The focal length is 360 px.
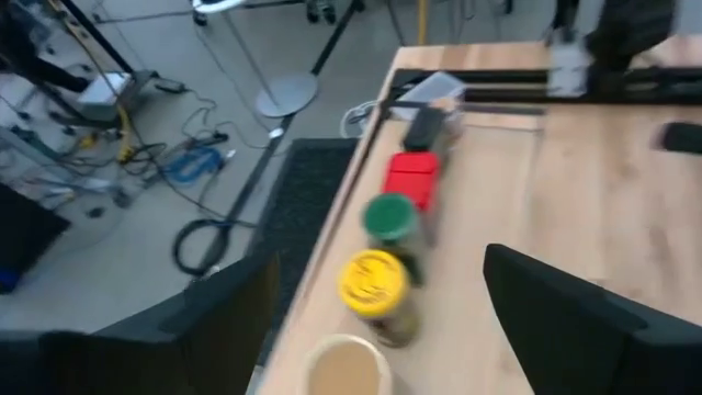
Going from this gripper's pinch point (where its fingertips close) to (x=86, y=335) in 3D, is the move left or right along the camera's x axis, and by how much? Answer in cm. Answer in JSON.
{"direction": "left", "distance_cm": 4.0}

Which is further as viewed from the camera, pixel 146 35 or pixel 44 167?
pixel 146 35

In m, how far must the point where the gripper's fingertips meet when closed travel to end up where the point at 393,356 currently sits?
0.251

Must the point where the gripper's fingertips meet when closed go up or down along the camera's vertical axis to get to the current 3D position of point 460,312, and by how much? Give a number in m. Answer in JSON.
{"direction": "down", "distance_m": 0.085}

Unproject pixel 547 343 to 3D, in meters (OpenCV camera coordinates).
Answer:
(0.043, 0.031, 0.078)

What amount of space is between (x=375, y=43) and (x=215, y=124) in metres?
1.138

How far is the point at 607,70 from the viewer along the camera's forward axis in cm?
56.2

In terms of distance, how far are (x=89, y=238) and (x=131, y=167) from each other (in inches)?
19.68

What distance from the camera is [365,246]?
39.8 cm

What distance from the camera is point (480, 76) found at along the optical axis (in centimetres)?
69.2

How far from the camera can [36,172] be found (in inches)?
92.24

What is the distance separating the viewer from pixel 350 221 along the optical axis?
0.423 meters

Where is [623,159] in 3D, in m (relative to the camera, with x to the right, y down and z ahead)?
(0.410, -0.063, 0.535)

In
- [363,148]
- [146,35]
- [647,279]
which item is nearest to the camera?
[647,279]

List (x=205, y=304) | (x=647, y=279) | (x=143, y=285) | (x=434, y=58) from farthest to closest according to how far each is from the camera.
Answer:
1. (x=143, y=285)
2. (x=434, y=58)
3. (x=647, y=279)
4. (x=205, y=304)

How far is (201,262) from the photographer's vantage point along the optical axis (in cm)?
161.8

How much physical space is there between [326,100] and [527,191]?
1.815 m

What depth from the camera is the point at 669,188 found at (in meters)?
0.493

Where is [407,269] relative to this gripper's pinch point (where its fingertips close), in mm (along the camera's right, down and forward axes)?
(38, 42, 210)

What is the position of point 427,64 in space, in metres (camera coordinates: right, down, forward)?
(0.162, -0.303, 0.784)

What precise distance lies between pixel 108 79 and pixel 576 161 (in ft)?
9.627

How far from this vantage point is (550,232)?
19.77 inches

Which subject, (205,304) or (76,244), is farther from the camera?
(76,244)

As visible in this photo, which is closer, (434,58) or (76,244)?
(434,58)

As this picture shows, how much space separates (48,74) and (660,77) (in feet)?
10.549

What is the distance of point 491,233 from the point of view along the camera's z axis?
0.368 m

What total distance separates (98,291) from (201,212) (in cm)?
59.9
